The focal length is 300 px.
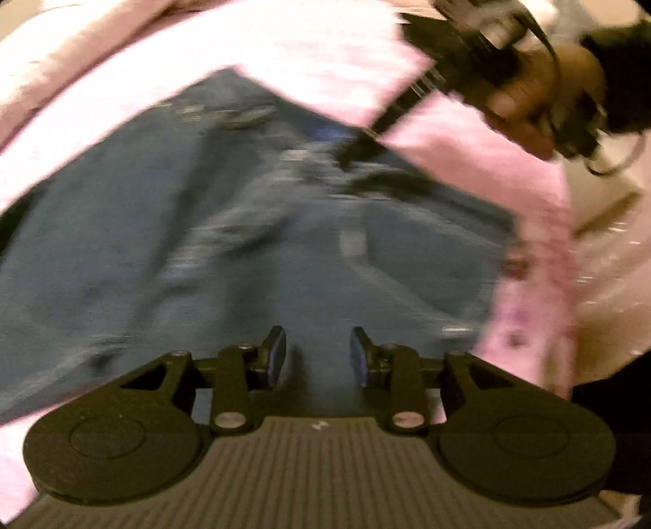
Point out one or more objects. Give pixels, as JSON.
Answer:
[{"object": "jeans", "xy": [203, 252]}]

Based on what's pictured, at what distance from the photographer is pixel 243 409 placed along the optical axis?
0.07 m

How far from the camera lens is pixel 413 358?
9.4cm

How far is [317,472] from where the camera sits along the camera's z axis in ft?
0.15

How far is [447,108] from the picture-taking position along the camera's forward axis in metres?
0.37

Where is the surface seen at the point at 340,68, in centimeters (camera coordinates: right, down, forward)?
(2.4, -28.8, 37.8)

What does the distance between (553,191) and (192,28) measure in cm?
70.8

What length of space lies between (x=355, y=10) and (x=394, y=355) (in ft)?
2.42

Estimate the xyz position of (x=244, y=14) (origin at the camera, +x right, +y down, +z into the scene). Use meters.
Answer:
(-0.168, -0.536, 0.465)

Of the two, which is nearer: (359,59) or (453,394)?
(453,394)

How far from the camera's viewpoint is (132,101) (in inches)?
13.00

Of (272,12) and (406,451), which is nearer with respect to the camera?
(406,451)

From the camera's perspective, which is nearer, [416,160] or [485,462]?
[485,462]

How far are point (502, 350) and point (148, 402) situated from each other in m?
0.26

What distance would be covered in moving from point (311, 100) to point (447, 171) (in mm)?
183

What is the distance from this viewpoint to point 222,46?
397mm

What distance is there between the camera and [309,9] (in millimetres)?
484

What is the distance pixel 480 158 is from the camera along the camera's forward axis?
0.33 meters
